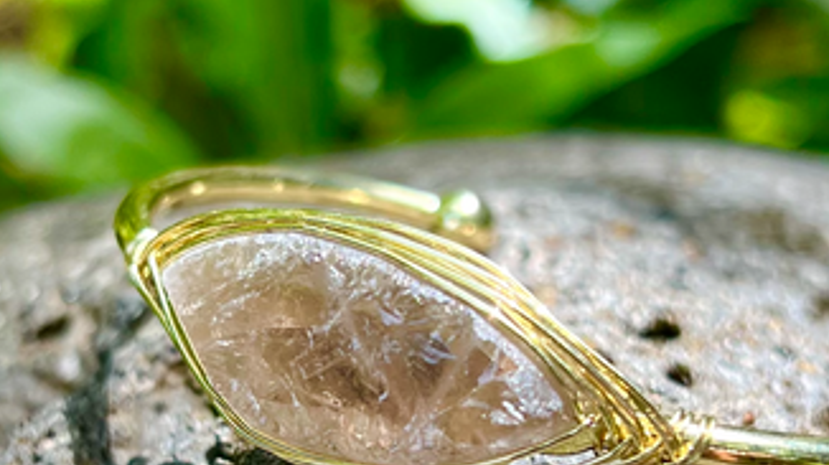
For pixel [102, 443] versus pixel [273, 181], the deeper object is pixel [273, 181].
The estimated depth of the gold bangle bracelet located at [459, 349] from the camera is 0.14 m.
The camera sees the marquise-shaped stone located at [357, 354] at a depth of 0.14 m.
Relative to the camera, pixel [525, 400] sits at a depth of 0.14 m.
